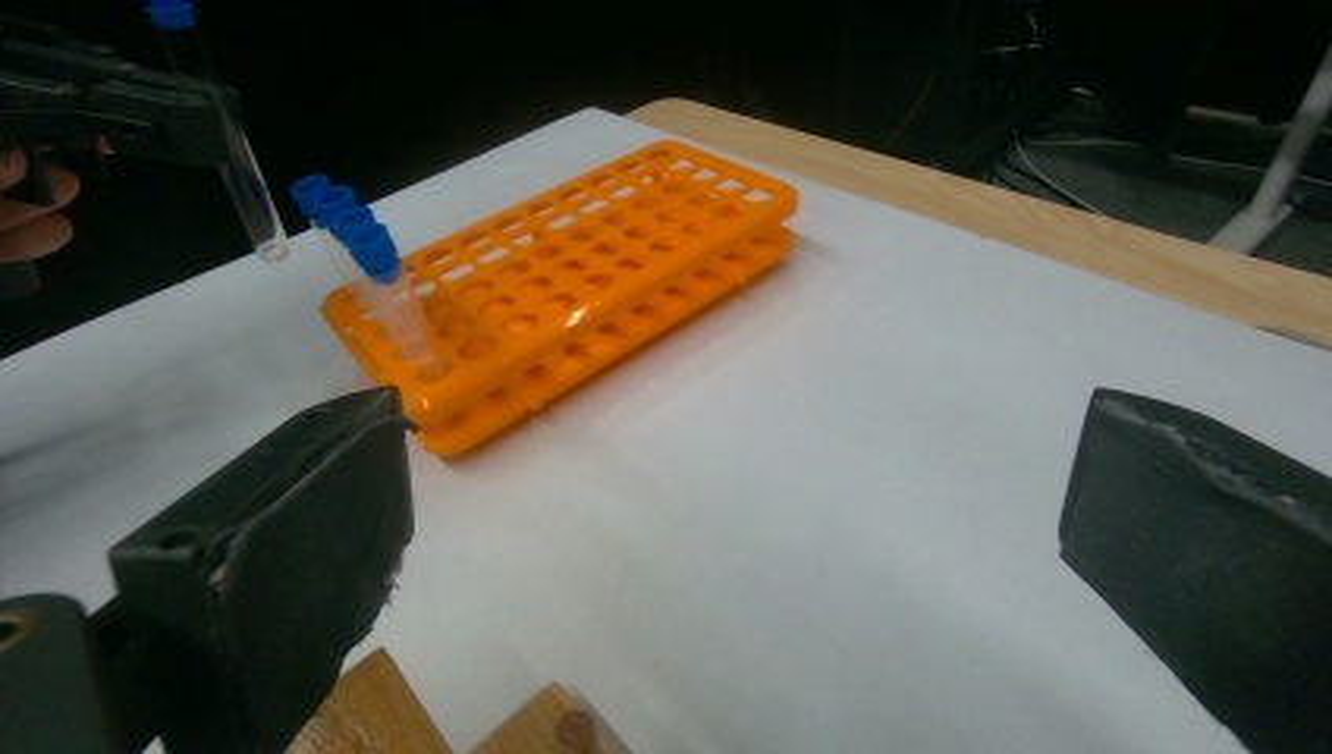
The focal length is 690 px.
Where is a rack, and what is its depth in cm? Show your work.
Location: (629, 249)
Endpoints: (378, 382), (788, 185)
Apparent size = sqrt((788 - 378)**2 + (382 - 185)**2) = 455 px
True size ~ 24.0 cm
Depth = focal length * true size / apparent size = 690 * 24.0 / 455 = 36.4 cm
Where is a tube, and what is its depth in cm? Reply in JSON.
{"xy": [237, 155], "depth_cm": 26.2}
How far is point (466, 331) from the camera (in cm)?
32.3
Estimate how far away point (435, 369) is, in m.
0.29
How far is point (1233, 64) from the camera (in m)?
1.65
